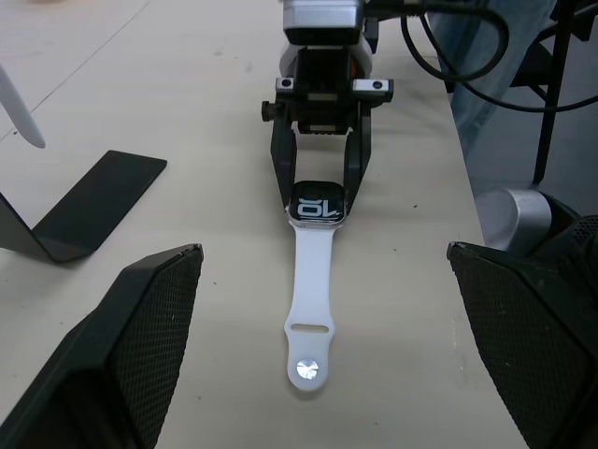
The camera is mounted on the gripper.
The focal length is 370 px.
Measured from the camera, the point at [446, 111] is 35 centimeters away.
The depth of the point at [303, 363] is 19 centimeters.
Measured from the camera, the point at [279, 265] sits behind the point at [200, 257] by 13 centimeters.
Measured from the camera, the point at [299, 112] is 25 centimeters away.
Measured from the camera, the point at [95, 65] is 43 centimeters away.
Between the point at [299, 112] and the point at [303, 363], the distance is 16 centimeters.
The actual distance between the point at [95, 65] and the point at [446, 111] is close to 40 centimeters.
